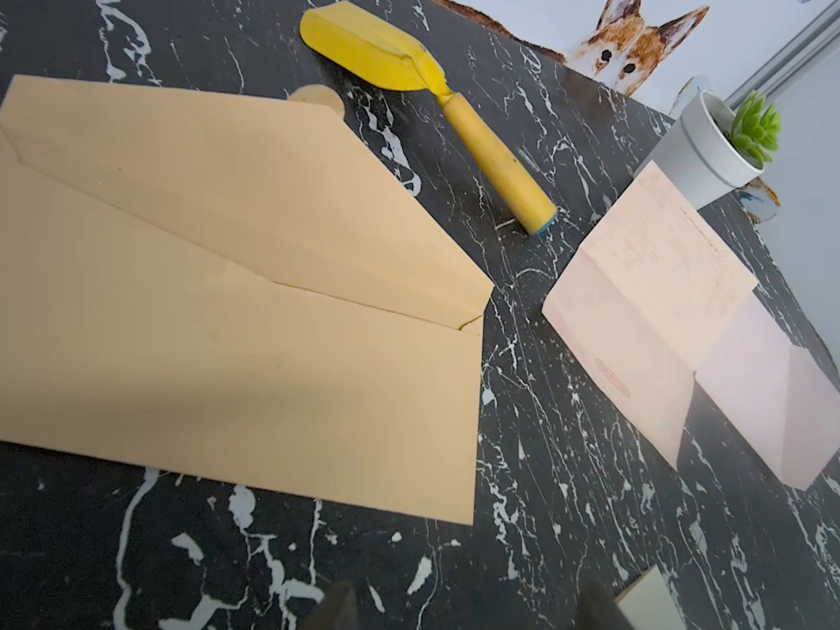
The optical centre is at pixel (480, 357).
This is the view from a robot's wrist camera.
Describe the yellow shovel's position with the gripper's fingertips as the reference point: three values x, y, z in centimeters, camera axes x right, y down, z forward.

(-5.9, -22.4, 17.9)

Give the vector from the gripper fingertips to the brown envelope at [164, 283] in centimeters, in the camera frame with x right, y down, z forward.

(-12.0, -7.6, 8.2)

